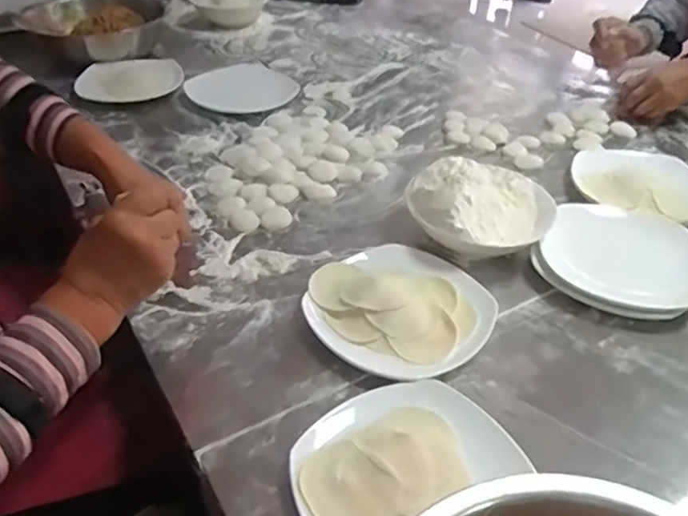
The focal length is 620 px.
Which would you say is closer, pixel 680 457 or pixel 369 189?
pixel 680 457

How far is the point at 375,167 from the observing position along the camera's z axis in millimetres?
894

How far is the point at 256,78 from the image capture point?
3.634 feet

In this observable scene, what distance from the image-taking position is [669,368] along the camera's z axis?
24.22 inches

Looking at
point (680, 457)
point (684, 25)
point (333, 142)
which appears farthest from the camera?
point (684, 25)

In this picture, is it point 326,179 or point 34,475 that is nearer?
point 34,475

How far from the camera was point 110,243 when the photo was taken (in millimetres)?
496

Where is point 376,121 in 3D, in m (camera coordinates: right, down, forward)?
(0.054, -0.225, 1.024)

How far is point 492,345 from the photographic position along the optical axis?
0.627 m

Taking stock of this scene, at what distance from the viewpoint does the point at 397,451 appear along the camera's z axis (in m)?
0.509

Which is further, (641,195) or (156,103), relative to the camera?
(156,103)

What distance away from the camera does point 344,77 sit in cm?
116.9

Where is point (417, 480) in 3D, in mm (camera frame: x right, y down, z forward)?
(59, 177, 495)

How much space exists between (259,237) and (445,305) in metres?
0.250

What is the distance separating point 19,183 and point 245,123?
1.241 feet

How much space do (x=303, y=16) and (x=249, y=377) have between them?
3.612 feet

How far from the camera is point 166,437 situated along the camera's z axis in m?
0.627

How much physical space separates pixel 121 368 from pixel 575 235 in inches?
20.08

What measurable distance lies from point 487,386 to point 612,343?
0.497ft

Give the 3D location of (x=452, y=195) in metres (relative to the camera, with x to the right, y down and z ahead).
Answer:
(0.120, -0.069, 0.689)

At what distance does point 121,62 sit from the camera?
3.732ft

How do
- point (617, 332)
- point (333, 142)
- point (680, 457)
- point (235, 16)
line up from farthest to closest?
point (235, 16) → point (333, 142) → point (617, 332) → point (680, 457)

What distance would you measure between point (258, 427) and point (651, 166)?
666 millimetres
